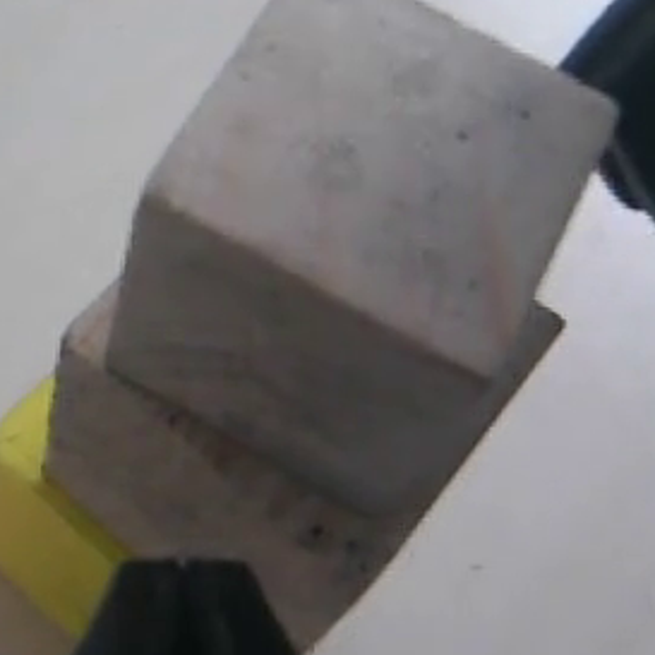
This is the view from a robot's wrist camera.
<question>Before I do anything, I need to know how wide the smallest whitish cube at pixel (353, 214) is. A rough figure will do. Don't use digits.</question>
<answer>Thirty-eight millimetres</answer>
<question>Length of the smallest whitish cube at pixel (353, 214) (longest side)? A rough figure will do. Don't use digits.</question>
<answer>Fifty-three millimetres</answer>
<question>From this vantage point, how far off is the smallest whitish cube at pixel (353, 214)? A rough figure will do. Don't use digits.</question>
<answer>One hundred fifteen millimetres</answer>
